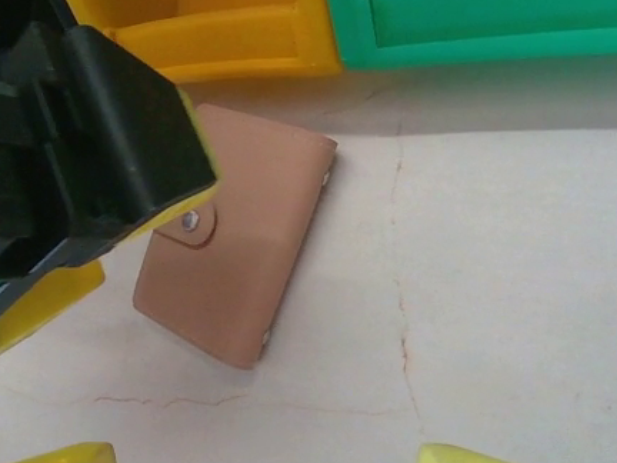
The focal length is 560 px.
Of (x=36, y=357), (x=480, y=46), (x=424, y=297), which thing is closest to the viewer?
(x=480, y=46)

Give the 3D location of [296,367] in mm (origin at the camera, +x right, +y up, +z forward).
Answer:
(-6, -60, 243)

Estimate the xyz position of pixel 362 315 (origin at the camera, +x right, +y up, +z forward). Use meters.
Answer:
(0.022, -0.035, 0.234)

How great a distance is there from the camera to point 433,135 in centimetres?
23.3

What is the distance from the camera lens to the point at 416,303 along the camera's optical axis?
0.23 meters

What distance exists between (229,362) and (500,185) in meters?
0.13

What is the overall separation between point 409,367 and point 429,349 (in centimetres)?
1.1

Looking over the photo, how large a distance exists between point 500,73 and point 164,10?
0.17 metres

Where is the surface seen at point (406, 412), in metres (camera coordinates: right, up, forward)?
(0.038, -0.071, 0.221)

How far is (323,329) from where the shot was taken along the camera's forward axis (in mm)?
240

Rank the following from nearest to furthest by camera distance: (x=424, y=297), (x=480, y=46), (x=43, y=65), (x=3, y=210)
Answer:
(x=3, y=210)
(x=43, y=65)
(x=480, y=46)
(x=424, y=297)

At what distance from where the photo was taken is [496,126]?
0.22 m

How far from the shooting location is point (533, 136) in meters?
0.22

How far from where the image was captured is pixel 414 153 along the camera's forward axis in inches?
9.27

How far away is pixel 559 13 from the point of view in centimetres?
18.4

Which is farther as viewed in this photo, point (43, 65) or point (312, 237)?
point (312, 237)

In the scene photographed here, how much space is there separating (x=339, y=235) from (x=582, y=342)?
10.0 cm

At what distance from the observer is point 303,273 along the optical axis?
0.25m

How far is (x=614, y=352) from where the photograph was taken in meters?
0.20

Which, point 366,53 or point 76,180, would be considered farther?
point 366,53

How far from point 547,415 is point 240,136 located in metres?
0.16

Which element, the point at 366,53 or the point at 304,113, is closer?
the point at 366,53

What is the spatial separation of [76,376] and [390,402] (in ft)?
0.58
